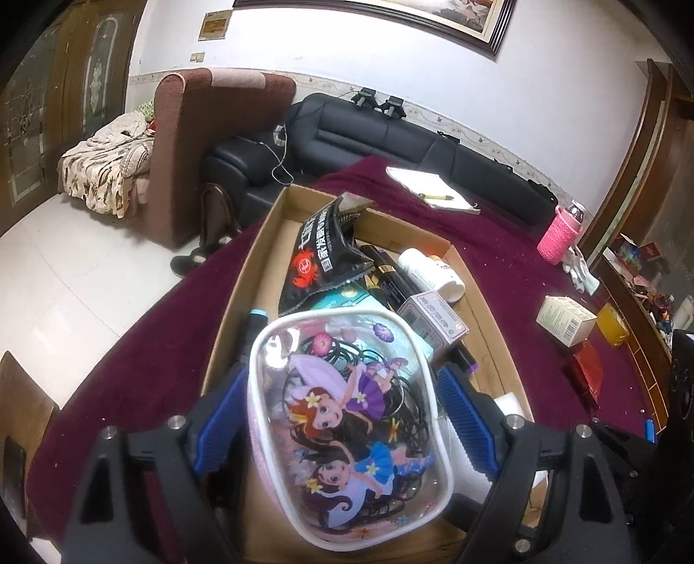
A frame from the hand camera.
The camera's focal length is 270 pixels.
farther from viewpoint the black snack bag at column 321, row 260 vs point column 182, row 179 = Point column 182, row 179.
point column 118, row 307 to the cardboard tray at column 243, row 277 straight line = 1216 millimeters.
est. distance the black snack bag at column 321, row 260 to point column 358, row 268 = 26 millimeters.
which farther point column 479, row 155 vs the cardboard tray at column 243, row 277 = Point column 479, row 155.
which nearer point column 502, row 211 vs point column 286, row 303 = Point column 286, row 303.
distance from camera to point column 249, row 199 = 1078 millimeters.
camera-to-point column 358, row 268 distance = 169 millimeters.
